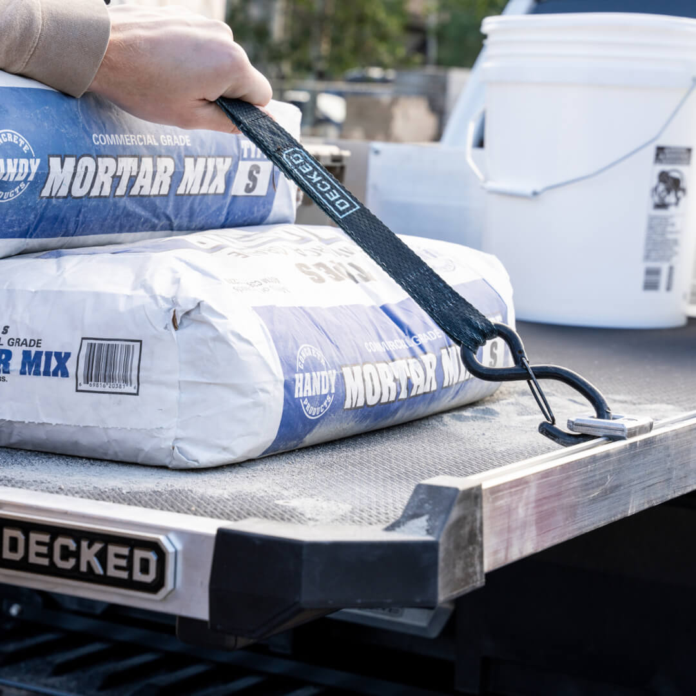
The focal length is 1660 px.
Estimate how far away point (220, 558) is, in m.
0.997
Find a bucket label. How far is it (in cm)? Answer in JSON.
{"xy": [666, 218], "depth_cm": 184.2}
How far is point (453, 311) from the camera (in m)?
1.227
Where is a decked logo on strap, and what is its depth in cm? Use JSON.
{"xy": [321, 183], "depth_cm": 127.8}
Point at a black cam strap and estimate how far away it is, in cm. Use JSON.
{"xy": [363, 227], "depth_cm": 126.1}
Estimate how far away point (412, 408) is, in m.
1.304
